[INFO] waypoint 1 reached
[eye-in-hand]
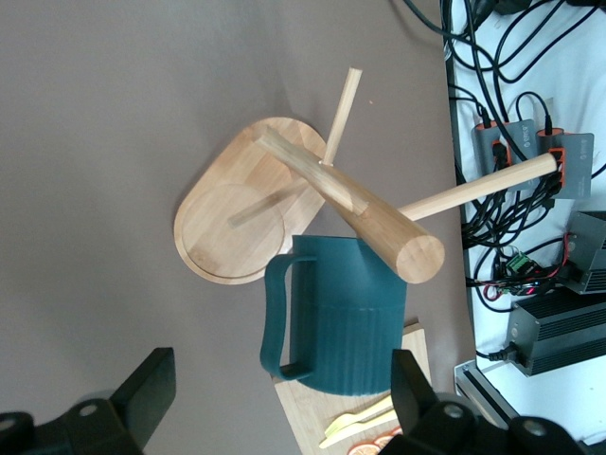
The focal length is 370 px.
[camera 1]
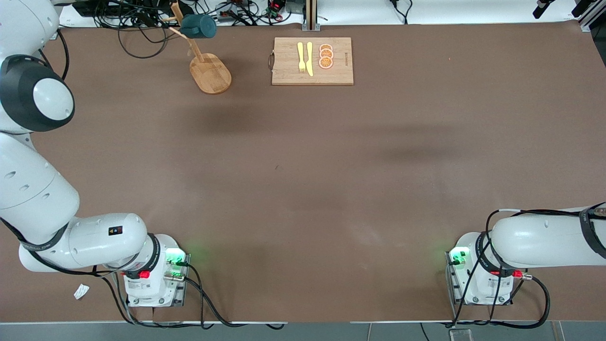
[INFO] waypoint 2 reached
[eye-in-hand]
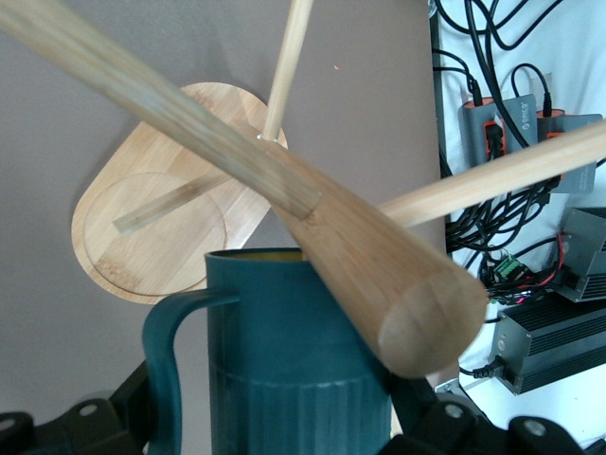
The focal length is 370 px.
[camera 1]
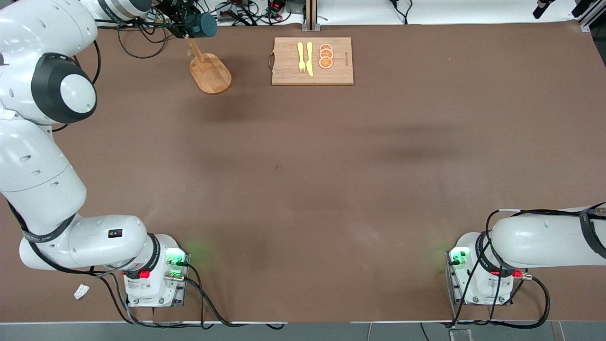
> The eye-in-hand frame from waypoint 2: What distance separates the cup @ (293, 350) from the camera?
11.2 centimeters
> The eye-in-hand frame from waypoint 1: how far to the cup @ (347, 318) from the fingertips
6.3 centimeters
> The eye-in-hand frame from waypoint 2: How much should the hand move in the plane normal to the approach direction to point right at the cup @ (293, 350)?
0.7 centimeters to the right, 3.1 centimeters up
